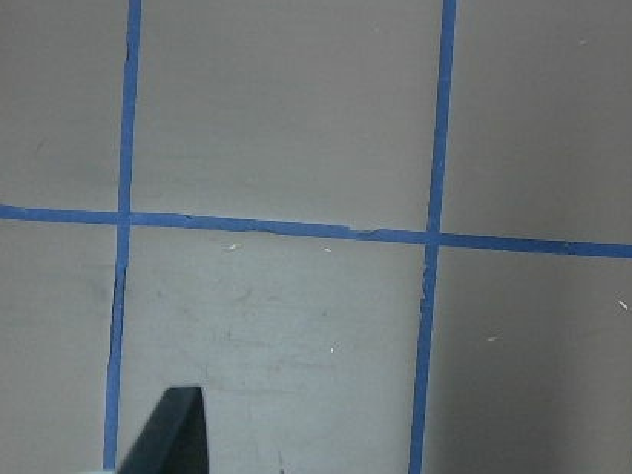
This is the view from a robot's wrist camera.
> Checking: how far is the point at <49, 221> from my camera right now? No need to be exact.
Estimated at 57 cm.
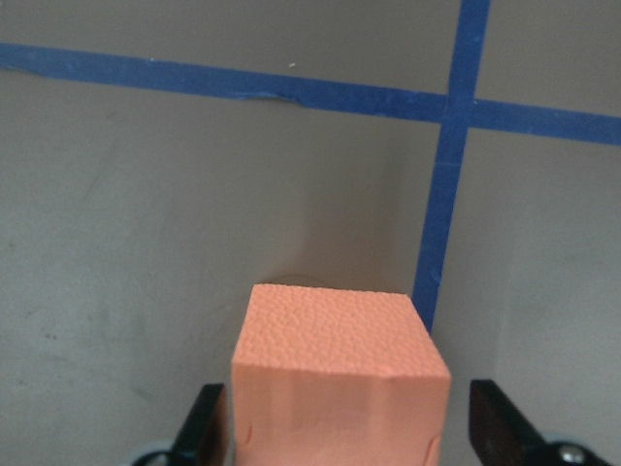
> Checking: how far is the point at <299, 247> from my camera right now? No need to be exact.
Estimated at 17 cm.
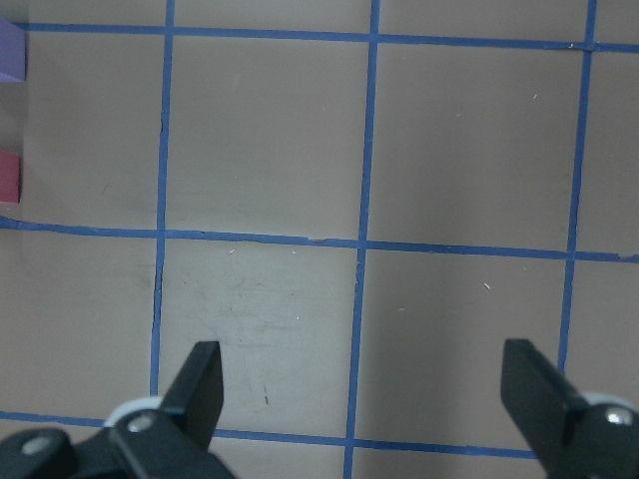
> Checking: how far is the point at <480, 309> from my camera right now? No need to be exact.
Estimated at 54 cm.
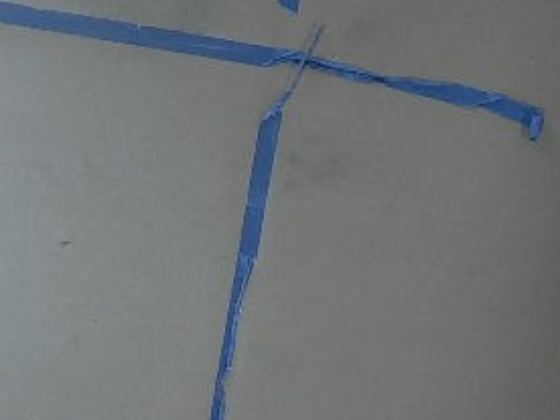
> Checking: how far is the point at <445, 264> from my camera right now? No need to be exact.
Estimated at 49 cm.
